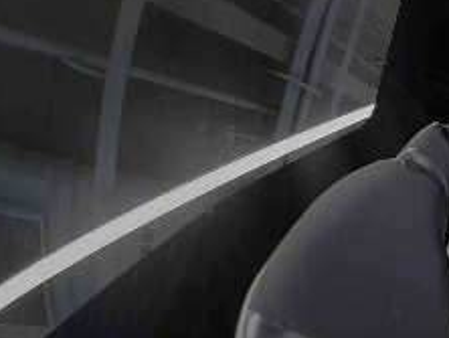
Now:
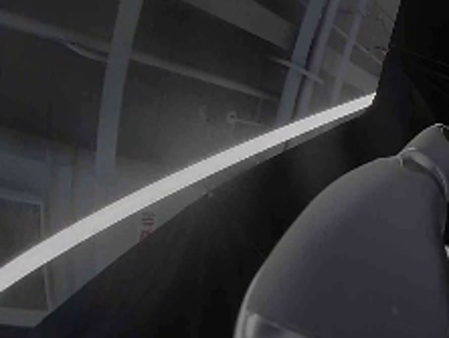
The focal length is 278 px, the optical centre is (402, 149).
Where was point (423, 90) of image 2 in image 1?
[422, 100]
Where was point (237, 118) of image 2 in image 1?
[236, 132]
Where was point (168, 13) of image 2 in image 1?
[166, 28]
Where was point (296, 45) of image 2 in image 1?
[294, 58]
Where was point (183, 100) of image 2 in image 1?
[182, 115]
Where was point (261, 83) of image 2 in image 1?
[260, 97]
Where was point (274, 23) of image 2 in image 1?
[272, 36]
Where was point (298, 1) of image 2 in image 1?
[295, 14]
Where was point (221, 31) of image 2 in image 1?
[219, 46]
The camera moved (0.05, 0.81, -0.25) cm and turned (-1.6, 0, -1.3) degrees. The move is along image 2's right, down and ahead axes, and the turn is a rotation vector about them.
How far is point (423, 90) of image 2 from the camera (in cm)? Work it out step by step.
Match in image 1: (422, 100)
Lens distortion: too large to triangulate
Estimated depth ≈ 141.3 cm
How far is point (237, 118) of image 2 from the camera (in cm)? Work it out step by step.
Match in image 1: (236, 132)
Lens distortion: too large to triangulate
Estimated depth ≈ 203.3 cm
